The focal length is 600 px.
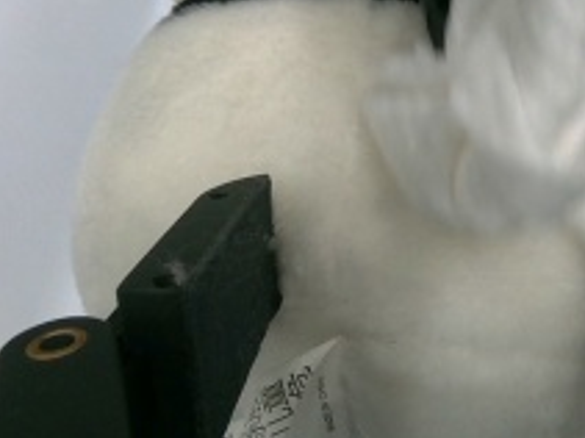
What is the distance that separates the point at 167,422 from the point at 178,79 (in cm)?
7.0

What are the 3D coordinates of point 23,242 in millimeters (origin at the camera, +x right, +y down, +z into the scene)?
(-97, 8, 245)

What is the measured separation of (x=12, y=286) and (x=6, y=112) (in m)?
0.073

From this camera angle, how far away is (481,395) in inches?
4.19

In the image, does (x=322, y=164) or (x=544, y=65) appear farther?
(x=322, y=164)

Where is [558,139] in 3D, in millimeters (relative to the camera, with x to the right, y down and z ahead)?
(41, -12, 87)

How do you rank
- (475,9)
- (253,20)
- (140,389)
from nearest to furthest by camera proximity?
(140,389) → (475,9) → (253,20)

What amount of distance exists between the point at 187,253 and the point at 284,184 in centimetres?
4.1

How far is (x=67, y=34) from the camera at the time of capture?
0.891 ft

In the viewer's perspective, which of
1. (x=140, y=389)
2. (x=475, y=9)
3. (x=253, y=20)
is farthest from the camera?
(x=253, y=20)

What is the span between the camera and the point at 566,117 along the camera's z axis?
8.7cm

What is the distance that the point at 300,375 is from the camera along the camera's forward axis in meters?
0.109

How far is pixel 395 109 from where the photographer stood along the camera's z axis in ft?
0.329

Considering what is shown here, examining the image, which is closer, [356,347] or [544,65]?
[544,65]

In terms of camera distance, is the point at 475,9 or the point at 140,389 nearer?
the point at 140,389

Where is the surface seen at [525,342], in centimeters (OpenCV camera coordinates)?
(4.2, 2.2, 10.4)

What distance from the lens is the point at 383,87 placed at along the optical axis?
4.09 inches

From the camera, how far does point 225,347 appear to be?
7.9cm

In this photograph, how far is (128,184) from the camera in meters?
0.104

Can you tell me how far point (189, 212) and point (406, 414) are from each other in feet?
0.184

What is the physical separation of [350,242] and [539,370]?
42 millimetres

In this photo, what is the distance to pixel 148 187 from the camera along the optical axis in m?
0.102
